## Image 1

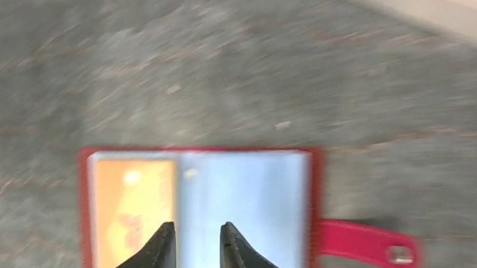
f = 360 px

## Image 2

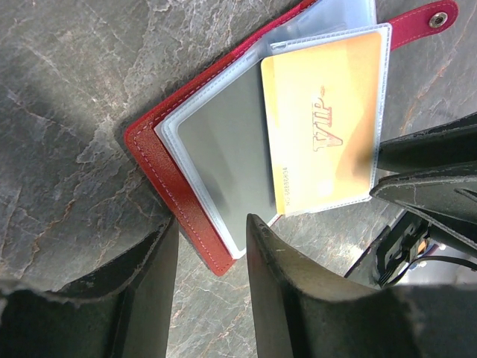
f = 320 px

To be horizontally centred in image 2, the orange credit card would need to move left.
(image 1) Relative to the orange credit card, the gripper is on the right.
